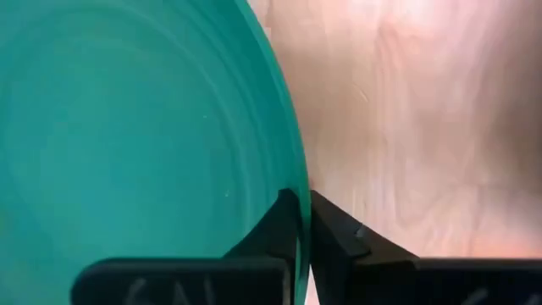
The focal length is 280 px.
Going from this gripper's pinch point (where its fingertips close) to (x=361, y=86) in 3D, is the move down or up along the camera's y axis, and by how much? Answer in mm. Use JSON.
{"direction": "up", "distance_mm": 49}

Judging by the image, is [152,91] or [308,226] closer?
[308,226]

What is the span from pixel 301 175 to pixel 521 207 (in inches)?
4.49

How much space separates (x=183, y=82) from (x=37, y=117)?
3.34 inches

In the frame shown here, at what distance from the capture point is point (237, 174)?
0.13m

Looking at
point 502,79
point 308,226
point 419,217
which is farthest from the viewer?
point 419,217

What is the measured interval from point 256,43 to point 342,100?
1.96 inches

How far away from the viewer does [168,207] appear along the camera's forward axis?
141 millimetres

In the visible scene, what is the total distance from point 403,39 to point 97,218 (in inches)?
6.98

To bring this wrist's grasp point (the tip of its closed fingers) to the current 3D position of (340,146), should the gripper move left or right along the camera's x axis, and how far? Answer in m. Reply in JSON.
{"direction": "right", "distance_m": 0.024}

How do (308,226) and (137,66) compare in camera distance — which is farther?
(137,66)

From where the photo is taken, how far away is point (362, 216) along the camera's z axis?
0.15 m

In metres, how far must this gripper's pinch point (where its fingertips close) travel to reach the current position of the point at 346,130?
0.05

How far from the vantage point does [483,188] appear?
0.13 metres

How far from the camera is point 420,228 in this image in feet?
0.47

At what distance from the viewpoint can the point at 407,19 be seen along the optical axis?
0.383 feet

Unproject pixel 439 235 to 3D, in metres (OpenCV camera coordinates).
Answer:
(0.087, 0.043, 0.142)

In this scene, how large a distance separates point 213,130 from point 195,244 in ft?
0.20

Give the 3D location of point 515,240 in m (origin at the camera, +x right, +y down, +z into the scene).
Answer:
(0.121, 0.043, 0.135)

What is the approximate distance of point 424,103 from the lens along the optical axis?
0.12 m

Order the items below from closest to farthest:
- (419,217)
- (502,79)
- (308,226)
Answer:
(308,226)
(502,79)
(419,217)

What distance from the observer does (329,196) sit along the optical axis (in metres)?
0.15

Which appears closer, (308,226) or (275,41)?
(308,226)

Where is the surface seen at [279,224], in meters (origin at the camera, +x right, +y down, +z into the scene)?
(0.002, 0.019, 0.075)

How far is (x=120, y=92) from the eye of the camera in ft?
0.43

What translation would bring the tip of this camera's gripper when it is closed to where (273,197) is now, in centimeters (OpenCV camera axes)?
(-1.0, 0.1, 1.3)

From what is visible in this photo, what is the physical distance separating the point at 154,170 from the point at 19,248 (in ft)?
0.32
